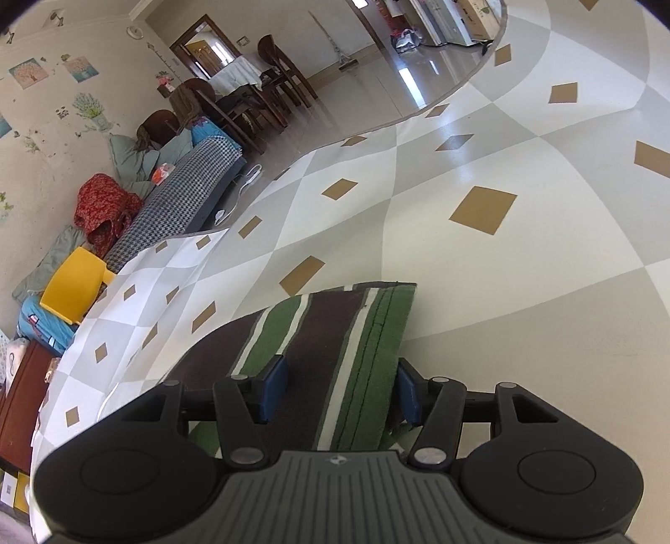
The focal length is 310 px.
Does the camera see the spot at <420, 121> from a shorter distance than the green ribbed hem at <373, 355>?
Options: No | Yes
No

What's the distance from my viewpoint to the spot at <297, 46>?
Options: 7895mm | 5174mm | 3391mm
3391mm

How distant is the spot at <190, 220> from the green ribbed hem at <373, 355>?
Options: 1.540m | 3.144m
1.540m

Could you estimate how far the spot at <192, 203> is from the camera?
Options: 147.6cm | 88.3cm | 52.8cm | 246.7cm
147.6cm

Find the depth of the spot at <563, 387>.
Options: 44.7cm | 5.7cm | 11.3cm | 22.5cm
11.3cm

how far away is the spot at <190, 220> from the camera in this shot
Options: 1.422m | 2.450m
1.422m

